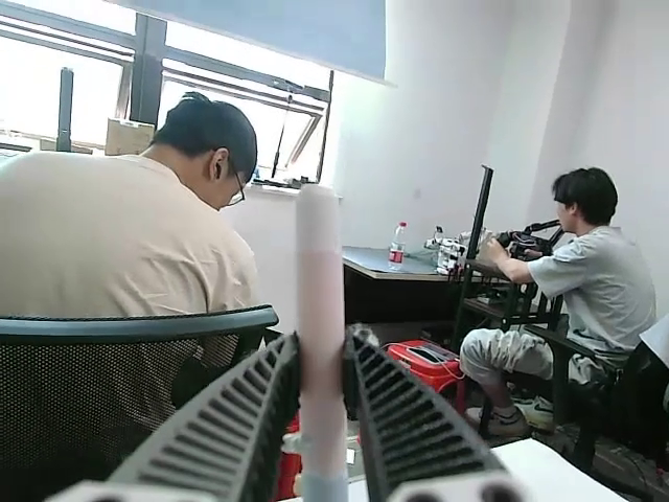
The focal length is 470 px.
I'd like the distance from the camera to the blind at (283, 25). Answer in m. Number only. 2.03
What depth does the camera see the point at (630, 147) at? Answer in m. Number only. 2.61
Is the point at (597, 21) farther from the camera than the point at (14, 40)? yes
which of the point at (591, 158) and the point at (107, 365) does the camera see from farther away point at (591, 158)
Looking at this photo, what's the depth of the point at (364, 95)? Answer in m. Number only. 2.62
